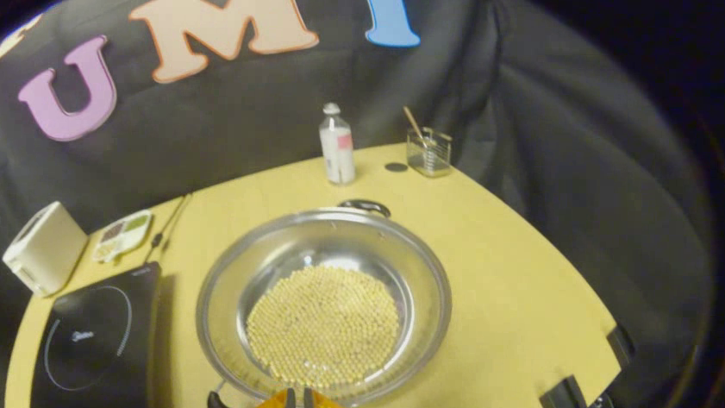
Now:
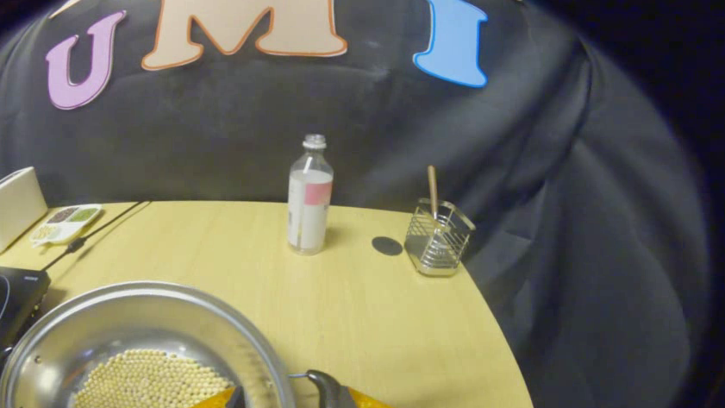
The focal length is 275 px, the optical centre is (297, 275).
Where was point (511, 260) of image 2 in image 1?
[487, 159]
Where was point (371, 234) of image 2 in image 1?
[381, 163]
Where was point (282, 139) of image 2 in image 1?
[292, 116]
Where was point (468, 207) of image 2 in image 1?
[440, 128]
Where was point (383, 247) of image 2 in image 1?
[394, 168]
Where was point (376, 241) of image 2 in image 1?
[387, 166]
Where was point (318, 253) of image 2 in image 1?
[354, 183]
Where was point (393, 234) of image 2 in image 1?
[396, 159]
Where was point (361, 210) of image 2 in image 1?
[365, 150]
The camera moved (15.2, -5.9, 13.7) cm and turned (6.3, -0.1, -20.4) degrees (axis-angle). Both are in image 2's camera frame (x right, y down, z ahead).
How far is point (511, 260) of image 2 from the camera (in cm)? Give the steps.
Match in image 1: (487, 159)
Lens distortion: too large to triangulate
Depth by eye ≈ 58.6 cm
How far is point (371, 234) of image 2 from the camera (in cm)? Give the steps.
Match in image 1: (381, 163)
Lens distortion: too large to triangulate
Depth by eye ≈ 48.5 cm
